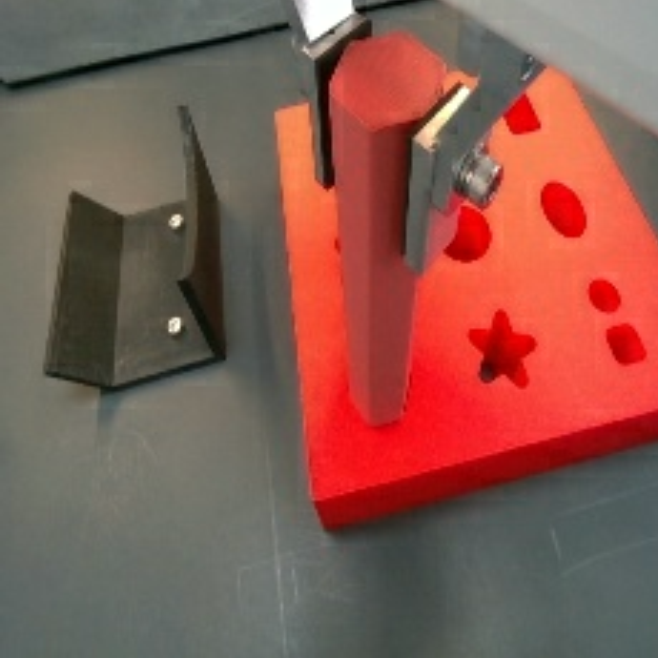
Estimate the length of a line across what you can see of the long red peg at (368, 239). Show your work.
Real span ≈ 13.0 cm
Edges: (350, 387), (393, 35)
Apparent span = √((393 − 350)² + (387 − 35)²) = 355 px
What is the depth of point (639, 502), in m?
0.258
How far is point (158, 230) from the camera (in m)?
0.355
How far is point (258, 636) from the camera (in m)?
0.239
